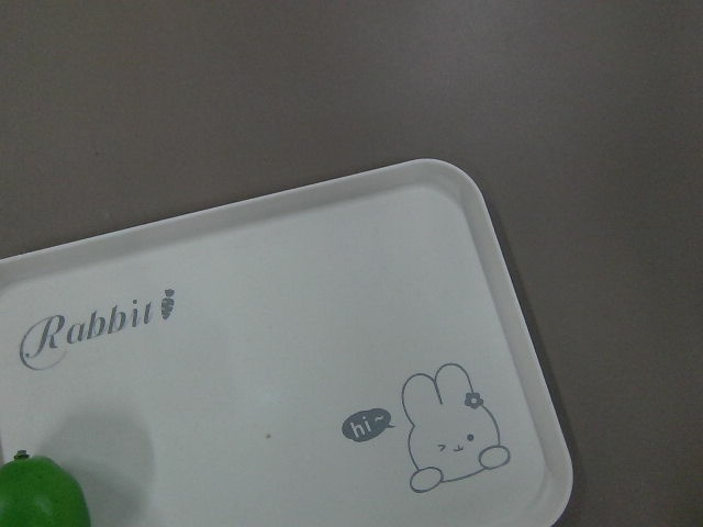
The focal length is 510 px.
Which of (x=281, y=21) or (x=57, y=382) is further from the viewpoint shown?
(x=281, y=21)

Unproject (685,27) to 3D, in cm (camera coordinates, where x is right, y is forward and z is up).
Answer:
(23.5, 35.7, 16.8)

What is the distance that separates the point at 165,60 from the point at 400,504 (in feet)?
0.985

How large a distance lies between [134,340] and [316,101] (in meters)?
0.181

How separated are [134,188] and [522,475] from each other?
0.281m

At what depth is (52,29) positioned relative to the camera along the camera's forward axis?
0.319 meters

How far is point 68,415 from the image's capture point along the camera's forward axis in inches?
10.89

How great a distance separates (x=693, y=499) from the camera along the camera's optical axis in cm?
29.7

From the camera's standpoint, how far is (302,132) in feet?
1.048

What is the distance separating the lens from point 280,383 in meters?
0.289

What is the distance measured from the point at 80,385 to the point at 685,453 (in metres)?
0.351

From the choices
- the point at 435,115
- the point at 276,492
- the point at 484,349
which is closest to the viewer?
the point at 276,492

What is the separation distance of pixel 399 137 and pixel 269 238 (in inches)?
4.10

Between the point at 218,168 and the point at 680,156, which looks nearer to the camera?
the point at 218,168

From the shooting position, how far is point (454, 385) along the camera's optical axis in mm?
296

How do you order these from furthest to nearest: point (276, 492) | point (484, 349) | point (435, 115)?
point (435, 115) > point (484, 349) > point (276, 492)

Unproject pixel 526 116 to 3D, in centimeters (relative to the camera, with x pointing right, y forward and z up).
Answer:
(11.4, 33.4, 9.8)

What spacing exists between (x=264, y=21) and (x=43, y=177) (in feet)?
0.549

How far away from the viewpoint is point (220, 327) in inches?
11.49

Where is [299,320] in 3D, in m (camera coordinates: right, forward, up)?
(-0.031, 0.296, -0.031)

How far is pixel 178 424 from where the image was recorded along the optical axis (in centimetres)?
28.0

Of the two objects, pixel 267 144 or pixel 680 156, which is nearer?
pixel 267 144

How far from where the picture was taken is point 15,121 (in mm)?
306
